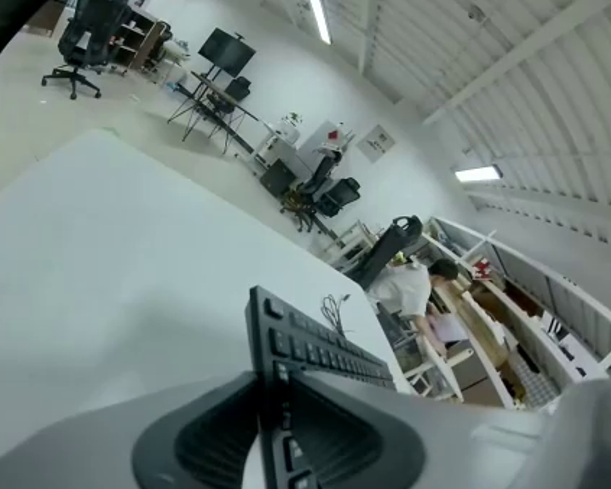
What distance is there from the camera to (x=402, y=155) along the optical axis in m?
3.846

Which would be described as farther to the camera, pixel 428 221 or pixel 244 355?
pixel 428 221

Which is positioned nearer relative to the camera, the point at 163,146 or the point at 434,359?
the point at 434,359

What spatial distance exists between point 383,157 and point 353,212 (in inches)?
44.95

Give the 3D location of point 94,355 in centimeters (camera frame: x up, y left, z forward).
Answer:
(-7.5, 14.3, 9.6)

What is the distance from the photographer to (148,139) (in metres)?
1.727

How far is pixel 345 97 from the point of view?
3.791m

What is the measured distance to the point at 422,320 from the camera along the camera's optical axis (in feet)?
3.988

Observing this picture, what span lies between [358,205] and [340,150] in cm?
140.7

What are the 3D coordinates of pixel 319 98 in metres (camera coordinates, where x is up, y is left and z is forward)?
(2.760, -0.352, 3.851)

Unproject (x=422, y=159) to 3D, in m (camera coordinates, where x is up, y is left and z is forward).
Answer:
(1.561, -2.157, 3.818)

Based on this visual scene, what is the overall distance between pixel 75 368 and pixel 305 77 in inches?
196.24

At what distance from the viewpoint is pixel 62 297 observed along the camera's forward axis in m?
0.097

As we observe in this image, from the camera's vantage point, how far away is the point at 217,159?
271.2 centimetres

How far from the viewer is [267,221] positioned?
2593 mm

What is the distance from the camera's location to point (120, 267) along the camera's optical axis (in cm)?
15.4

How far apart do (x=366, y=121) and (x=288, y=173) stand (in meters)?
1.891

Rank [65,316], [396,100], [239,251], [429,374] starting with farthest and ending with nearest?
[396,100] > [429,374] > [239,251] > [65,316]

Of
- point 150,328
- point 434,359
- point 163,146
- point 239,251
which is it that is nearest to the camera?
point 150,328

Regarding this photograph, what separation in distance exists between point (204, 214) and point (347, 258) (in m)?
3.604

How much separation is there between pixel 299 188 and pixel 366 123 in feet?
6.614

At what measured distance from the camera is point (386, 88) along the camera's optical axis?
3663 mm

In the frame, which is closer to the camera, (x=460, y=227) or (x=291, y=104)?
(x=460, y=227)
